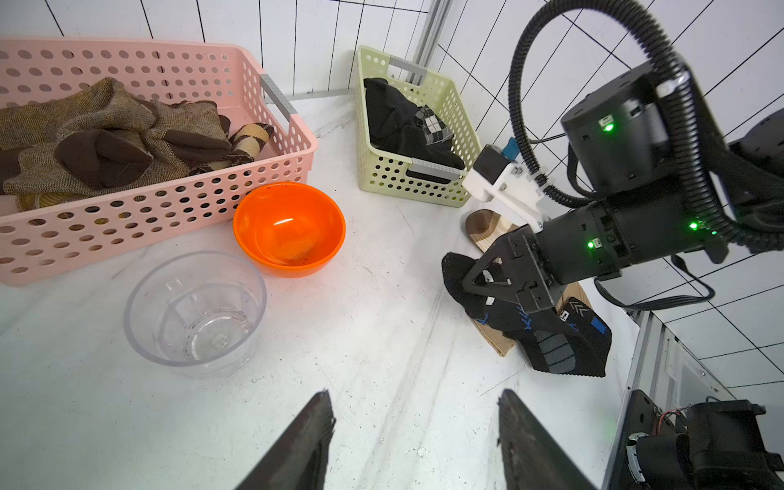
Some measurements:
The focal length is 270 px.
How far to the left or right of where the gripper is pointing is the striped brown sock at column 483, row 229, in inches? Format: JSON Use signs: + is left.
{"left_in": -5.3}
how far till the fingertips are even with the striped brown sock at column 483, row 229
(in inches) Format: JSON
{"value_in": 14.7}
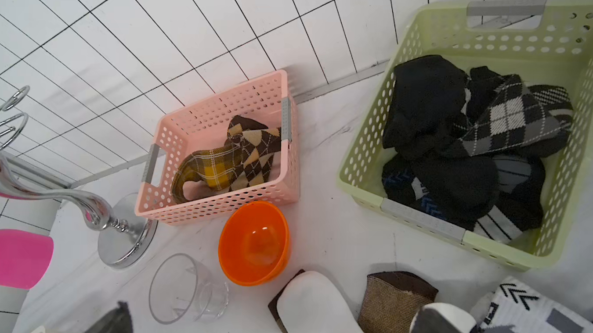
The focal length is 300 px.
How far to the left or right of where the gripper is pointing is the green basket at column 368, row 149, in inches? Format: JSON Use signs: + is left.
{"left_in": -5.2}
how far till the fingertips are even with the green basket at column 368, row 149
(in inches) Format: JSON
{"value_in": 12.2}
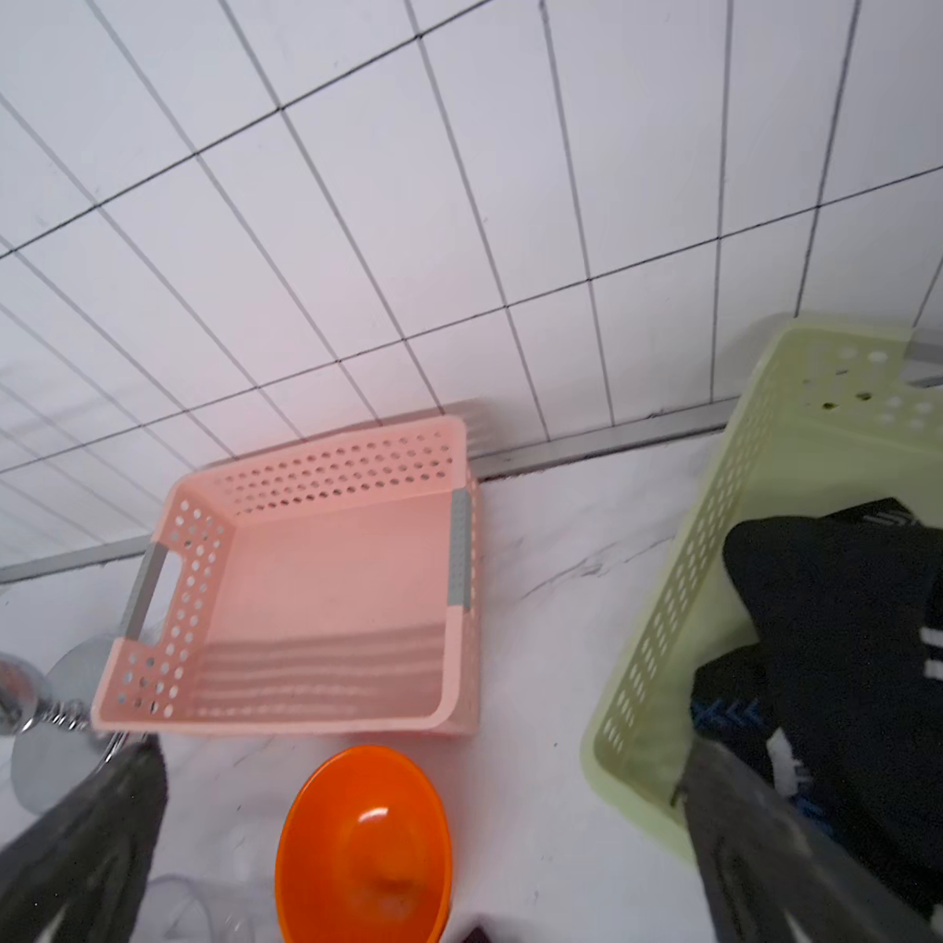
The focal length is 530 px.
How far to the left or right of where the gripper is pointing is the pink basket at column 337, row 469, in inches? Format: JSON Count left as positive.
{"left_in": 3.2}
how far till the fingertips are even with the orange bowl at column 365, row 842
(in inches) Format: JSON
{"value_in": 5.5}
